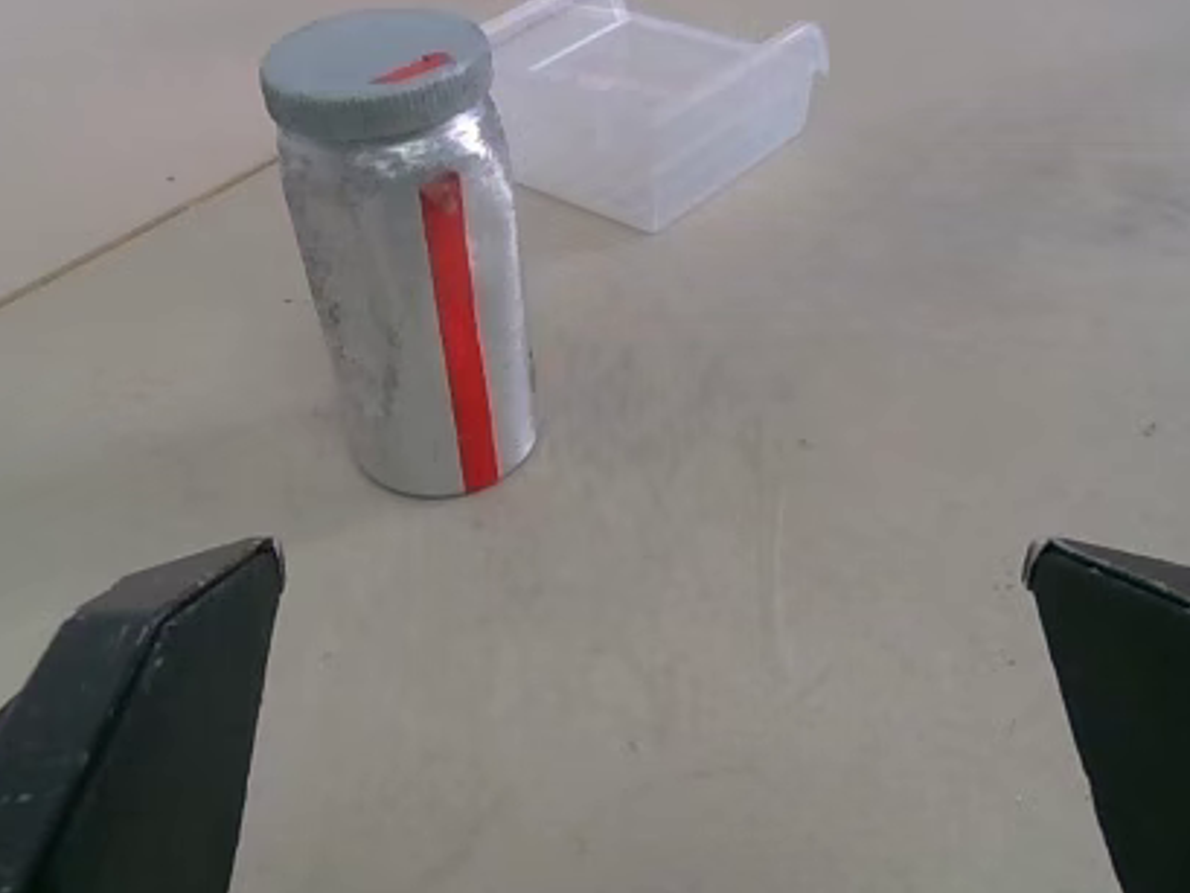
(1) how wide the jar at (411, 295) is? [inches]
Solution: About 1.9 inches.
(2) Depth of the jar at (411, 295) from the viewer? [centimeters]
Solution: 25.9 centimeters from the camera.
